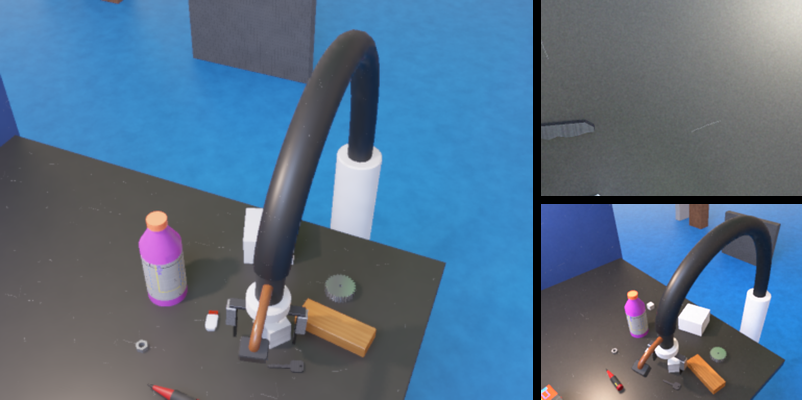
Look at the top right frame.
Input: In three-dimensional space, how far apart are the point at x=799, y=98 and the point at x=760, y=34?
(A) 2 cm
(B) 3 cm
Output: B
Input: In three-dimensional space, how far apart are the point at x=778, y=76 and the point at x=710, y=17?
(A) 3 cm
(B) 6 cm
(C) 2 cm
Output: A
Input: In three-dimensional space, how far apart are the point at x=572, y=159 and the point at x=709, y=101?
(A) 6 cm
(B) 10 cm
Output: A
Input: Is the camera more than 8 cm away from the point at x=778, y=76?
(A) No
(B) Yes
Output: B
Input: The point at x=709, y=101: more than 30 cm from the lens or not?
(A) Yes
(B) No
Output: B
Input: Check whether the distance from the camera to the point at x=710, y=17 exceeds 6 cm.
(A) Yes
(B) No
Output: A
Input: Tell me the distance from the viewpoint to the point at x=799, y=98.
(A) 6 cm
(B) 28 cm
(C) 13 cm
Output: C
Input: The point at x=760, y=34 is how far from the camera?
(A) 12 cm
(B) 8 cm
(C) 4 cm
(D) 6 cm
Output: A
